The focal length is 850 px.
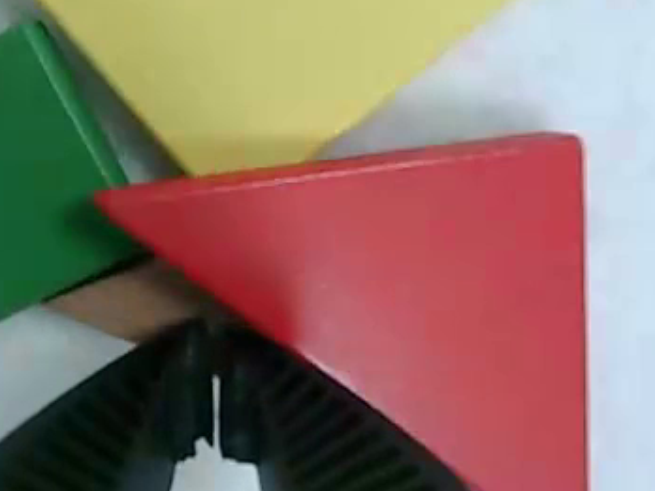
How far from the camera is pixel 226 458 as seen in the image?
0.385ft

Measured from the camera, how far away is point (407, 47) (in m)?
0.12

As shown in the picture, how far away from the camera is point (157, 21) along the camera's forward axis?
111 millimetres

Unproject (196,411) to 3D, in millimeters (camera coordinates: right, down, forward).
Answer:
(-18, 23, 116)

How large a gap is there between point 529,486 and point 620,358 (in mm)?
25

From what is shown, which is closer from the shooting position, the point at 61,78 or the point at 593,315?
the point at 61,78

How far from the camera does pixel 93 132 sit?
0.375ft

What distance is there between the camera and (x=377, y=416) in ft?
0.35

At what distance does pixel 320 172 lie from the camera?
11.2 centimetres

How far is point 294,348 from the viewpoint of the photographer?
117mm

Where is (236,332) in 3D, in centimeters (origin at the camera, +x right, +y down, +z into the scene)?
(-1.3, 1.3, 12.3)

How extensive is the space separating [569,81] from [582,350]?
0.04 metres

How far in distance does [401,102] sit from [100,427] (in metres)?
0.06

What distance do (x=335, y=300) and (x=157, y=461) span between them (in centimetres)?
3.2

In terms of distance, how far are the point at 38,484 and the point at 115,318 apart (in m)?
0.04

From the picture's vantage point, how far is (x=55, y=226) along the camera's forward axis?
0.12 meters

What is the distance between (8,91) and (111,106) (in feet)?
0.05

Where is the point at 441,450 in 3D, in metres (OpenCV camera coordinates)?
(0.016, 0.029, 0.123)

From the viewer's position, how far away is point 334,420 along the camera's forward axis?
10.5 centimetres

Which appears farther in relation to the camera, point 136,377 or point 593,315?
point 593,315
